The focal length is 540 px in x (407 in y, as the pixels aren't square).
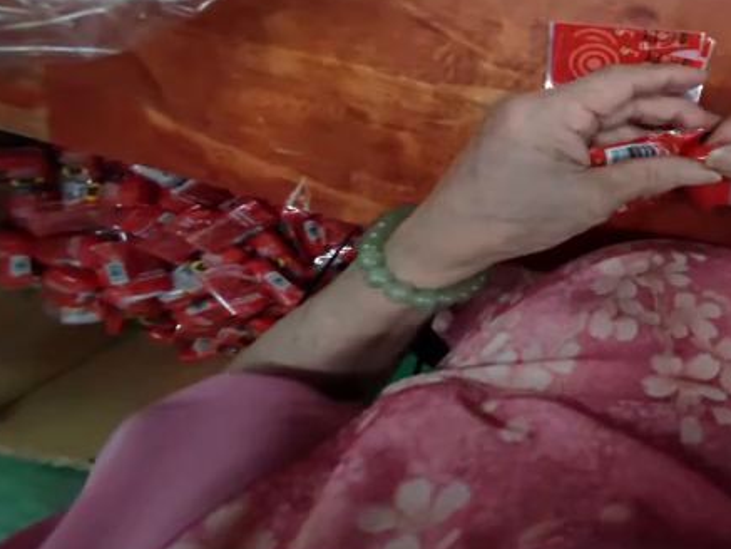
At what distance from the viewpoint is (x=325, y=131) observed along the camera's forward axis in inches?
11.47

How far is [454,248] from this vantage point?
197mm

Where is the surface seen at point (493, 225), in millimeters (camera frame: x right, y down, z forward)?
(39, -20, 184)

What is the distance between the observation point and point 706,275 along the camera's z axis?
0.205m

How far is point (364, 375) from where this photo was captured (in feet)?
0.979

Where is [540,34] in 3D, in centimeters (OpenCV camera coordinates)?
(6.7, -14.0, 21.7)

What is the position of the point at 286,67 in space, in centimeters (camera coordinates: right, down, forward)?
(-3.8, -12.7, 27.4)

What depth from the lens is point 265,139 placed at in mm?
306

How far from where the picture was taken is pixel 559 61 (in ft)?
0.705

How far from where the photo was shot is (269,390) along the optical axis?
253 mm

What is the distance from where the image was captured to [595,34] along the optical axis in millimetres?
201

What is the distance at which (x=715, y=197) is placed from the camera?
0.186m
